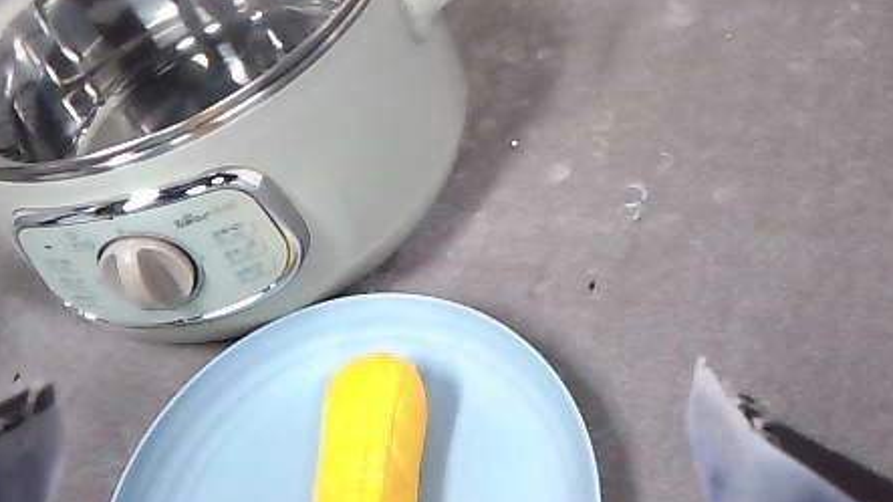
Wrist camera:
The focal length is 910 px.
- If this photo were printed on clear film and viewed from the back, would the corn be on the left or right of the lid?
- Left
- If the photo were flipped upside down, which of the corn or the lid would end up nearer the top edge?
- The corn
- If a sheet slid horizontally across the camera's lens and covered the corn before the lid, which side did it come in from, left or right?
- Right
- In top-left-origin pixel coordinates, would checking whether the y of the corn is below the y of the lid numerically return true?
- No
